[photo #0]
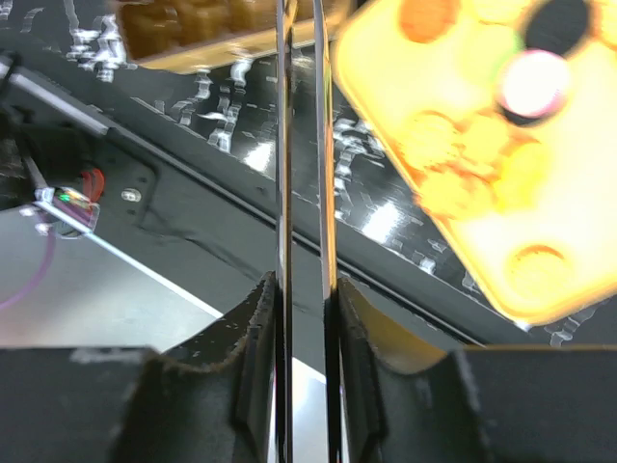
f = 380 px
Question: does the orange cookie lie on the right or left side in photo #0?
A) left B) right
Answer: B

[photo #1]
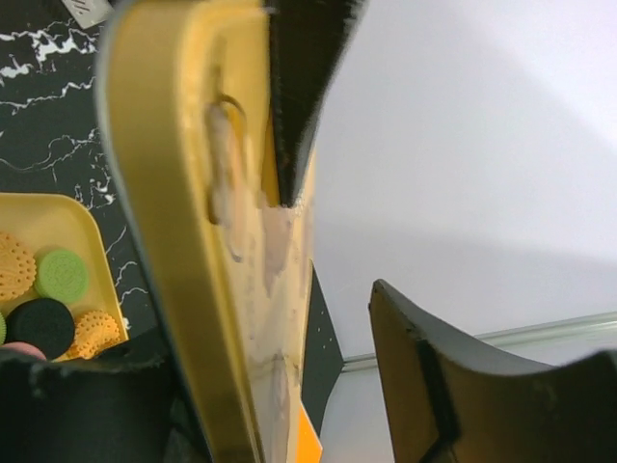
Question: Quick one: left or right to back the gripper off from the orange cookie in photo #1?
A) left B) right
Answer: B

